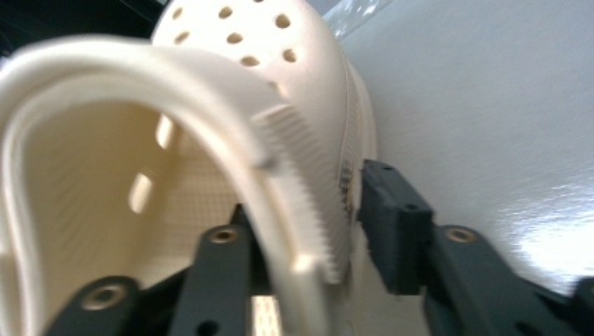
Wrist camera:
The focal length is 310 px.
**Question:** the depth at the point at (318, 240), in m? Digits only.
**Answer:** 0.076

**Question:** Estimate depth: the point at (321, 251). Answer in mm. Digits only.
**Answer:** 76

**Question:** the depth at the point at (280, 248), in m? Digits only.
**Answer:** 0.077

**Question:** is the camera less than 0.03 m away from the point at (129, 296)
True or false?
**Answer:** False

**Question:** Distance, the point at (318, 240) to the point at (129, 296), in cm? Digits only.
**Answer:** 4.3

